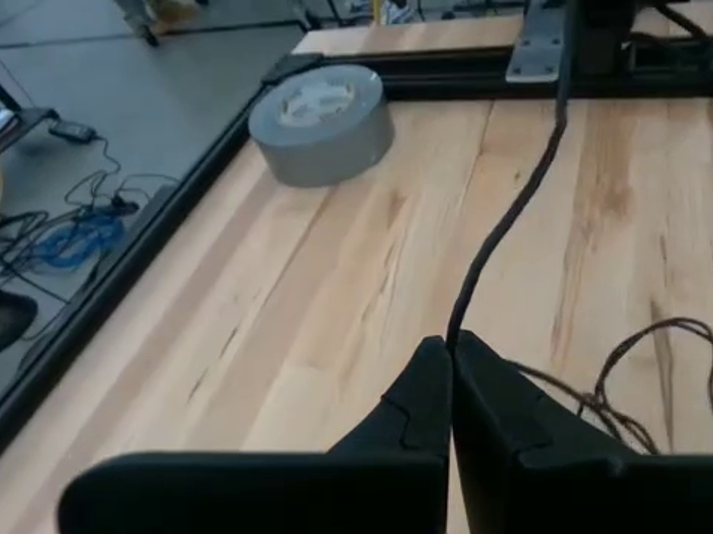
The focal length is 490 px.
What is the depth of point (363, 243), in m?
0.402
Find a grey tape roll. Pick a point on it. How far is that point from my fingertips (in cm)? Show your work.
Where the fingertips would meet: pixel (452, 358), depth ≈ 11.0 cm
Grey tape roll: pixel (322, 127), depth ≈ 43.7 cm
Forward = object depth - fingertip depth = 43.7 - 11.0 = 32.7 cm
Right of the fingertips ≈ -8.7 cm
Down from the fingertips ≈ -15.1 cm
Total distance = √(forward² + right² + down²) = √(32.7² + (-8.7)² + (-15.1)²) = 37.1 cm
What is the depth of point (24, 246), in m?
1.799
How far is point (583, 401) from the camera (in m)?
0.281
